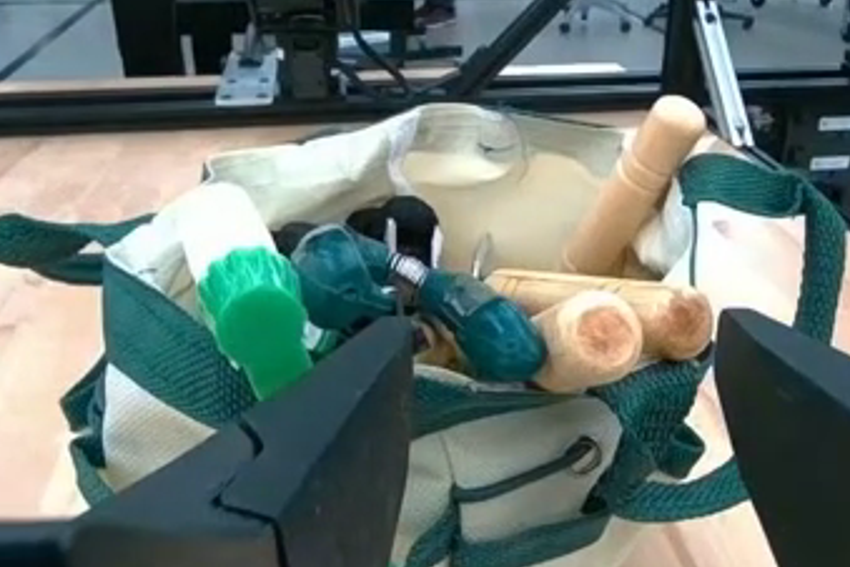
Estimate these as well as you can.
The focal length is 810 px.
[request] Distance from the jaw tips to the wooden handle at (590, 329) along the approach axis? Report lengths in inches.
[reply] 1.3 in.
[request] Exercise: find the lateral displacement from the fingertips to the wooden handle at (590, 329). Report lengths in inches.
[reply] 0.3 in to the right.
